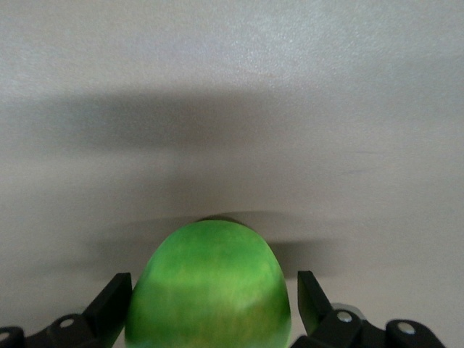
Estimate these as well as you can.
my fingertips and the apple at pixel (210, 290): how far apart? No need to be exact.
About 2 inches
